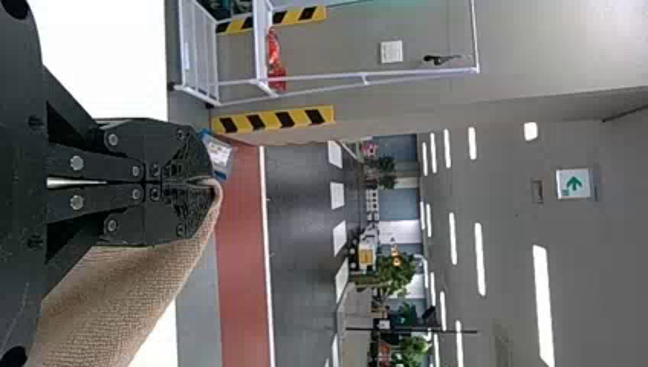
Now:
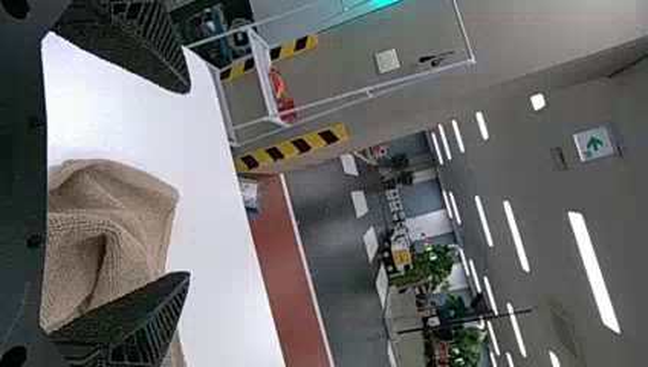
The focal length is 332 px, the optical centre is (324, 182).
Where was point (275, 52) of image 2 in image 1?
[279, 16]
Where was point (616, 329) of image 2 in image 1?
[551, 364]
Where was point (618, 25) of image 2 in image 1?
[626, 67]
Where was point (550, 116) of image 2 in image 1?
[540, 149]
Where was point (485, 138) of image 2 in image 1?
[472, 157]
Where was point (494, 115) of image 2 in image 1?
[486, 135]
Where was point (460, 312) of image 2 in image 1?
[411, 321]
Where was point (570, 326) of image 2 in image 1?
[510, 354]
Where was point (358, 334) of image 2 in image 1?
[306, 322]
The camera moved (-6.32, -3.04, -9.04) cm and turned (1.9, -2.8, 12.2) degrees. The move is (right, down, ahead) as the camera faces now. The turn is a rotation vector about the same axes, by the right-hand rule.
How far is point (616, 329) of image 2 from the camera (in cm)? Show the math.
In image 1: (551, 364)
Lens distortion: small
Corrected for the turn = (551, 364) rotated by (-1.9, 2.8, -12.2) degrees = (617, 329)
Shift in x = 617 − 616 = 1 px, too small to triangulate
Depth ≈ 329.2 cm
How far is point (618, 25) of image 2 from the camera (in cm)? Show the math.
In image 1: (626, 67)
Lens distortion: small
Corrected for the turn = (626, 67) rotated by (-1.9, 2.8, -12.2) degrees = (621, 10)
Shift in y = 10 − 25 = -15 px
Pixels from centre = 10 − 182 = -172 px
Depth = (focal length × move down − pixels from centre × move ahead) ÷ shift = (332 × (-3.04) − (-172) × (-9.04)) ÷ (-15) = (-1009.28 − 1554.88) ÷ (-15) = -2564.16 ÷ (-15) = 170.9 cm
